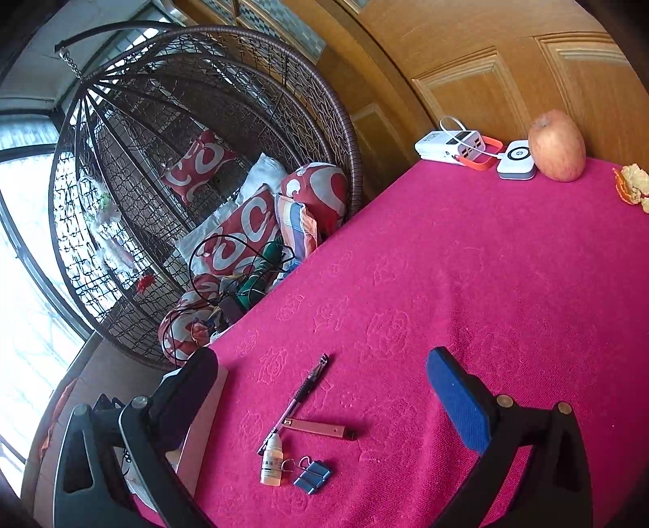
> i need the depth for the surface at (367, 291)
316 millimeters
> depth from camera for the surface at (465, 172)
333 millimeters
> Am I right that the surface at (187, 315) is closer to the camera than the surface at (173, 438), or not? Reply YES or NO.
NO
